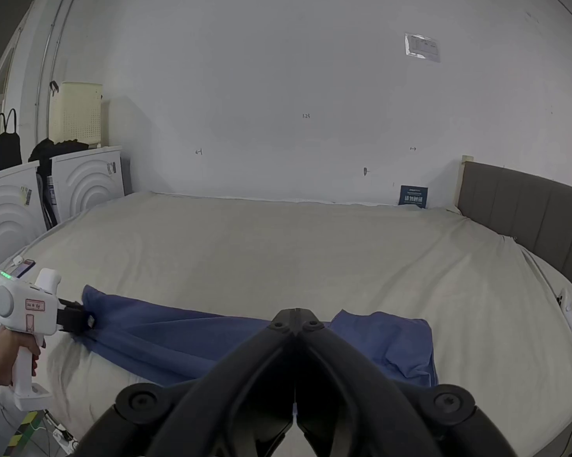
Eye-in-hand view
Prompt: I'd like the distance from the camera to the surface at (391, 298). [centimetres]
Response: 41.9

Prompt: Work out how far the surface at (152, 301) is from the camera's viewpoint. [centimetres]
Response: 39.5

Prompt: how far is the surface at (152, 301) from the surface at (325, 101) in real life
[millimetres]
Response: 1166

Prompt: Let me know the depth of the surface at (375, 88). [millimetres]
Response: 979

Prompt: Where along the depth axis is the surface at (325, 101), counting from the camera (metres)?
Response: 1.050

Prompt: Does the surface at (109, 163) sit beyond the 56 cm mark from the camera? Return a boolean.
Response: True

